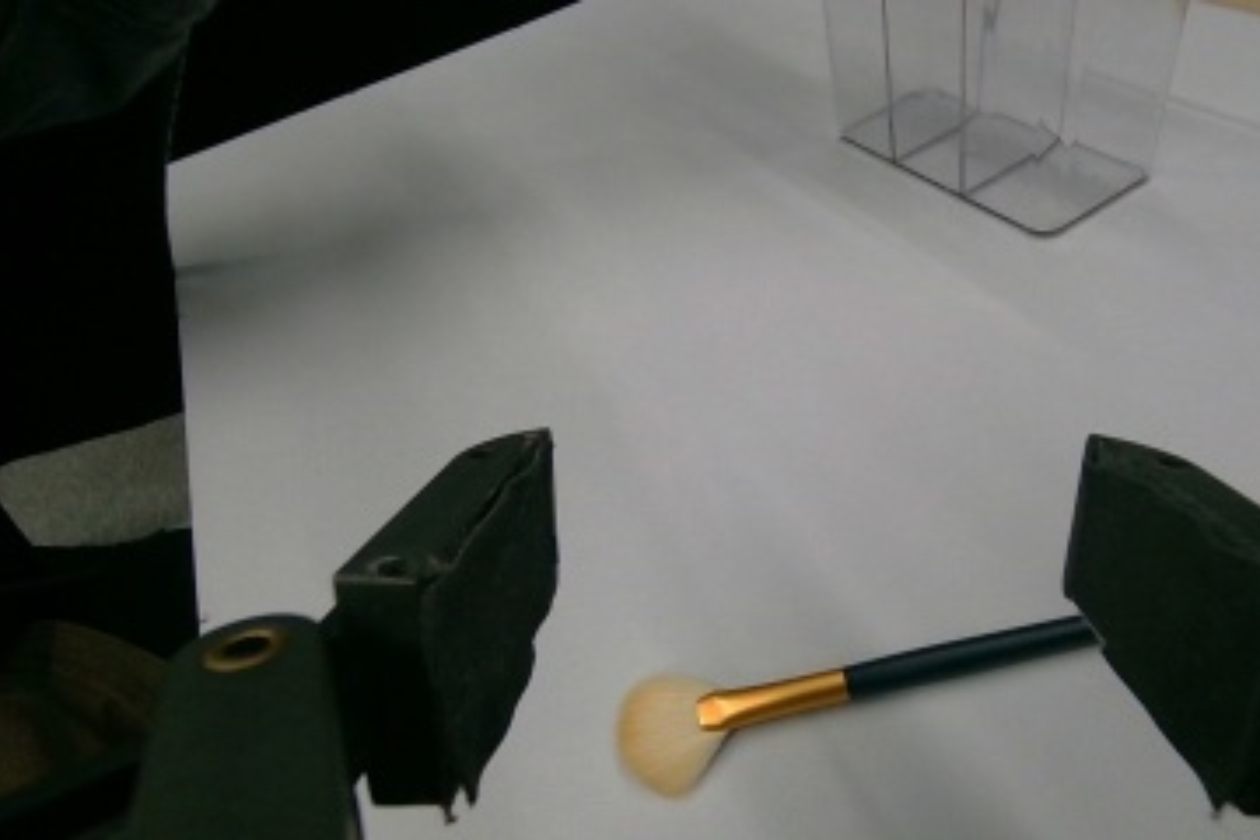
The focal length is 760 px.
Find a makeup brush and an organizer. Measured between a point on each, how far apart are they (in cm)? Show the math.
Makeup brush: at (684, 712), depth ~ 18.1 cm
Organizer: at (999, 92), depth ~ 25.5 cm
Difference in the image plane ~ 20.6 cm
Depth difference = 25.5 - 18.1 = 7.4 cm
Distance = sqrt(difference in the image plane**2 + depth difference**2) = sqrt(20.6**2 + 7.4**2) = 21.9 cm
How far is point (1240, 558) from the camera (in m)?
0.061
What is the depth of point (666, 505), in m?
0.229
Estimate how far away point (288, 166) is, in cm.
46.3
